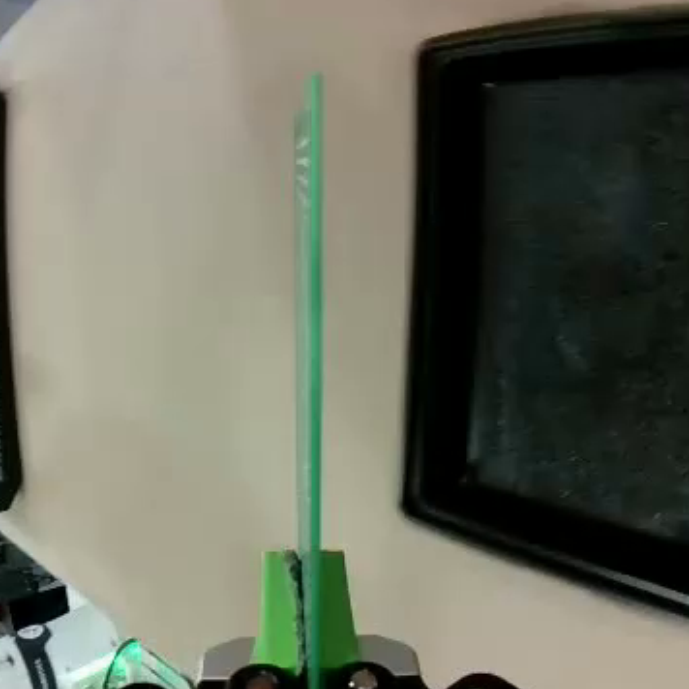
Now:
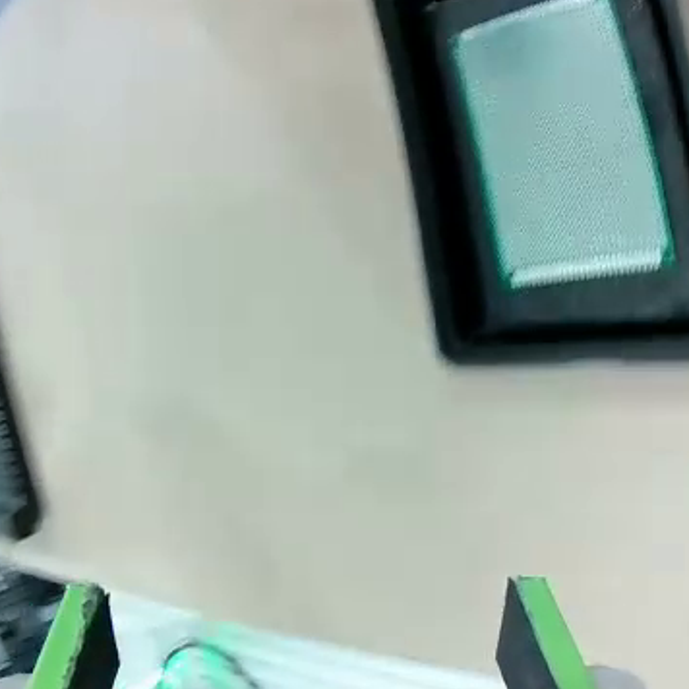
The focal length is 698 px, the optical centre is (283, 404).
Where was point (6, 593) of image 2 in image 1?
out of view
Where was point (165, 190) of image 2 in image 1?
[178, 209]
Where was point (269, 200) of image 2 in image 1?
[275, 254]
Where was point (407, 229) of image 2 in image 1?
[408, 334]
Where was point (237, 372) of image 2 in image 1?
[213, 422]
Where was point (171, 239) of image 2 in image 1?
[175, 262]
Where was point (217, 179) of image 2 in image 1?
[229, 213]
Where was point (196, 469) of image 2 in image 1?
[161, 502]
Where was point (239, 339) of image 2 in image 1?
[220, 390]
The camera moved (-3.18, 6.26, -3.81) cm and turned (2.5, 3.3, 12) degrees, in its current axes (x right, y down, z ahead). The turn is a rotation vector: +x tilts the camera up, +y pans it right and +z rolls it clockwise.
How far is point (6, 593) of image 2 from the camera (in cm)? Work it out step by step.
Same point in image 1: out of view, so can't triangulate
Depth by eye ~ 190.3 cm
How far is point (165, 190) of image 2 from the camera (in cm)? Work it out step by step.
Same point in image 1: (178, 209)
Lens distortion: too large to triangulate
Depth by eye ~ 47.0 cm
